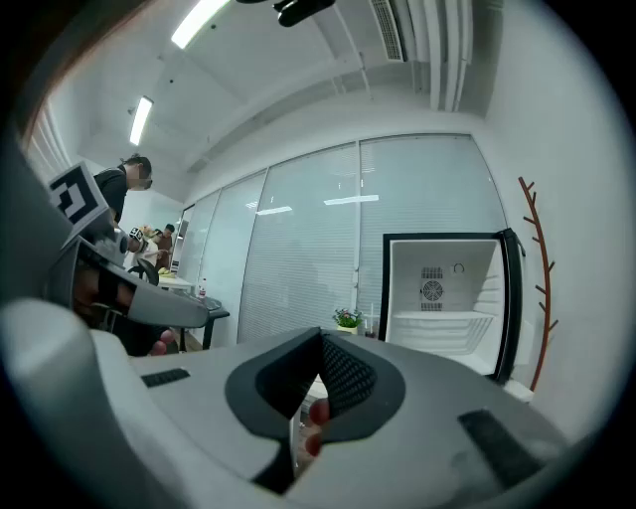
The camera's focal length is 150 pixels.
How distant is the point at x=202, y=202 from the point at x=417, y=237? In centimetres, please. Digits only.
=> 345.2
How far does the camera sit from the point at x=234, y=283? In centimetres, please. Digits only.
=> 144.1
Which is closest to the camera between the point at x=417, y=237 and the point at x=202, y=202?
=> point at x=417, y=237
What's the depth to the point at x=286, y=303? In centimetres, please. Digits only.
=> 113.3
Which is closer to the camera if you compare the point at x=279, y=134 and the point at x=384, y=282?
=> point at x=384, y=282
What is the depth value of the point at x=350, y=308? In centimetres, please. Digits only.
=> 91.9
